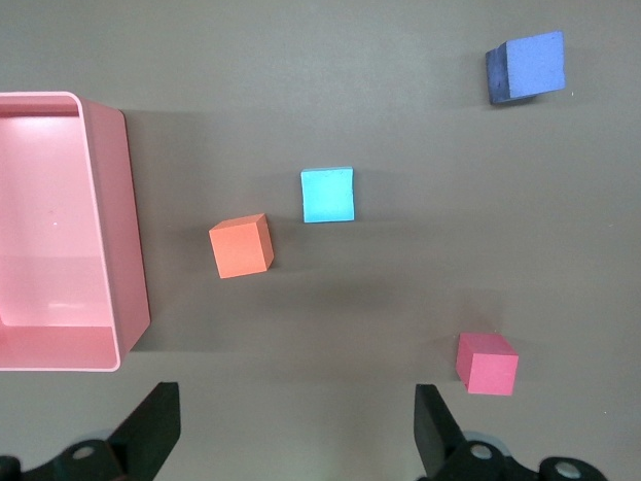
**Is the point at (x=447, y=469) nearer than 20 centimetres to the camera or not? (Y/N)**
Y

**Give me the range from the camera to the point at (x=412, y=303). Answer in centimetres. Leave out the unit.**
55.1

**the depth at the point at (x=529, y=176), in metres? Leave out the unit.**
0.503

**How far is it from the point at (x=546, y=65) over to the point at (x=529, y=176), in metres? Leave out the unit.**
0.138

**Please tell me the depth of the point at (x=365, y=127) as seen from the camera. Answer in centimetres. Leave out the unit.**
49.6

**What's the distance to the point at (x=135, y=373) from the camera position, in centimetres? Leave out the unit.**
59.5

